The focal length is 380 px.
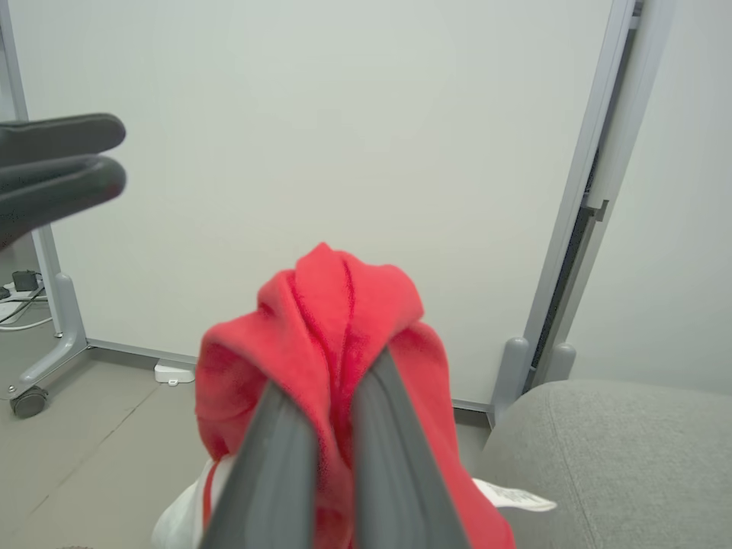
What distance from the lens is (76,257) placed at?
0.751m

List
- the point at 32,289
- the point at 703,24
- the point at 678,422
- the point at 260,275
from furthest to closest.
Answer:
1. the point at 32,289
2. the point at 260,275
3. the point at 703,24
4. the point at 678,422

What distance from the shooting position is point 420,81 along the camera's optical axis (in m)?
0.557

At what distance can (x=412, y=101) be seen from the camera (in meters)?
0.568

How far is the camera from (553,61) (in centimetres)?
52.9

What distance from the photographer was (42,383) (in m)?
0.780

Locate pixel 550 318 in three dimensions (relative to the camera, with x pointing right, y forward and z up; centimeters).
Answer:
(32.9, 69.3, -7.9)

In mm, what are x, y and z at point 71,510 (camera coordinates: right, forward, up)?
(-474, 548, -382)

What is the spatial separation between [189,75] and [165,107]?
2.80 inches

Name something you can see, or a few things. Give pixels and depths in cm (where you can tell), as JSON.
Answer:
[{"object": "seat", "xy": [654, 458], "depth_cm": 32.0}, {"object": "red fabric", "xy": [319, 319]}]

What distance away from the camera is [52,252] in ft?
2.474

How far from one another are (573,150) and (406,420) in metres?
0.629

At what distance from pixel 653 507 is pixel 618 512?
0.025 metres

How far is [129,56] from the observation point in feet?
1.908

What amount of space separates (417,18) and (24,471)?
98.6 centimetres

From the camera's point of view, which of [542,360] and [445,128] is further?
[542,360]

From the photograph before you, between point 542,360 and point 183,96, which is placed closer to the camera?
point 183,96

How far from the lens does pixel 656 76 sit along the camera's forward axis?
0.522 meters
